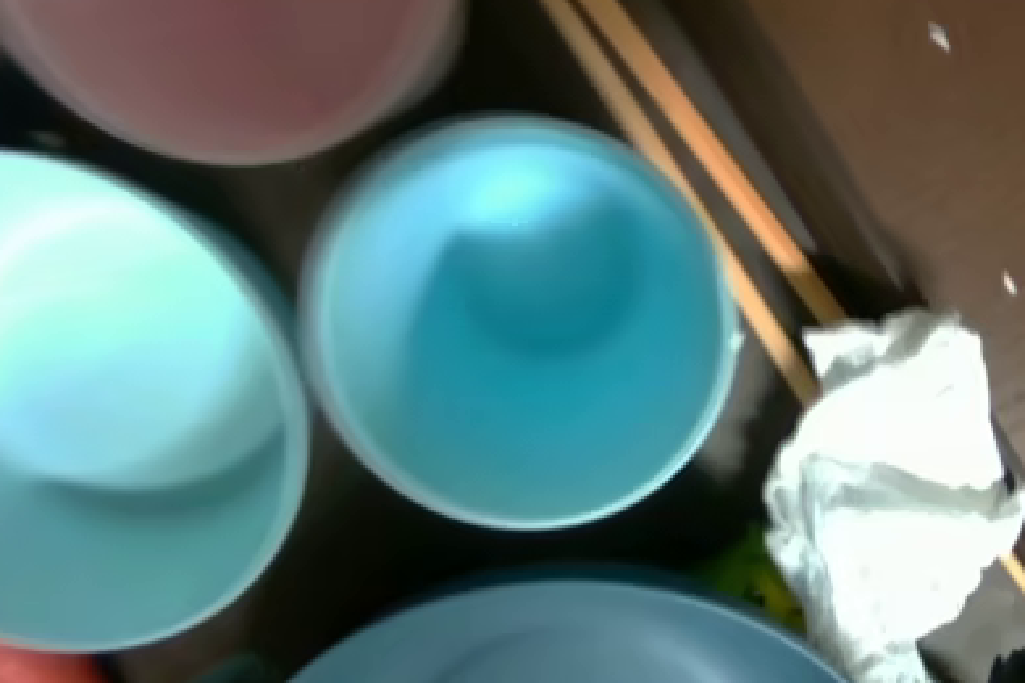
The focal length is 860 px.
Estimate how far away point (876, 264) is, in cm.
23.2
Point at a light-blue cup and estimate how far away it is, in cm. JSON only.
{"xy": [519, 300], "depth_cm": 22.9}
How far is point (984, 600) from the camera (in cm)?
27.1
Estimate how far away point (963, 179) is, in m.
0.237
